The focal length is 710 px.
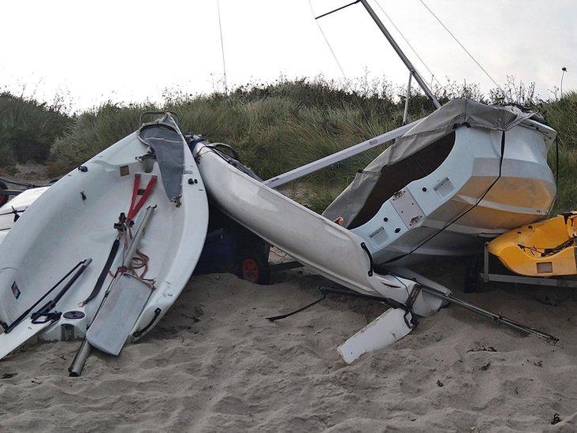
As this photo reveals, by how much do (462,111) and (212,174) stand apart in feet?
7.31

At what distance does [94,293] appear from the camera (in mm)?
5031

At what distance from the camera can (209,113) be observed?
9.93m

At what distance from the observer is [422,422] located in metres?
3.38

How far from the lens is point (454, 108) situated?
5.00 m

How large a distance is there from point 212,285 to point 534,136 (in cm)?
273

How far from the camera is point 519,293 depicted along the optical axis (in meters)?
5.22

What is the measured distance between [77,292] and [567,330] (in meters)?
3.35

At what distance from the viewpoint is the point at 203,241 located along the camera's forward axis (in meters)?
5.51

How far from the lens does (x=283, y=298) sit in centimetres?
542

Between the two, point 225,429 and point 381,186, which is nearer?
point 225,429

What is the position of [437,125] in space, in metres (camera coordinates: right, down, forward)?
(1.07, -0.66, 5.09)

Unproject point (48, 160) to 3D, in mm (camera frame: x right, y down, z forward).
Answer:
(-3522, -822, 10587)

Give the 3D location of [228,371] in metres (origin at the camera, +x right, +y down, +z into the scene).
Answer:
(-0.34, 0.88, 4.07)

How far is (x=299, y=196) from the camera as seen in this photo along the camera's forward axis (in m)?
8.09

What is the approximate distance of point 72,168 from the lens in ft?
31.7

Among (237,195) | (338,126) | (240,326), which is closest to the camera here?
(240,326)

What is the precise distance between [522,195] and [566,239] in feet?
1.76

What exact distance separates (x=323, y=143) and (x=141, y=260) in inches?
152

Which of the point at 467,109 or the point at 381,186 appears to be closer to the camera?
the point at 467,109

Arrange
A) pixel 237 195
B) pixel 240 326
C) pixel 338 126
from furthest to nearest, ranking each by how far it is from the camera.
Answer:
pixel 338 126 > pixel 237 195 > pixel 240 326

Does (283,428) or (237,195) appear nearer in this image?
(283,428)

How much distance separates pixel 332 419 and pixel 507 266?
6.00ft
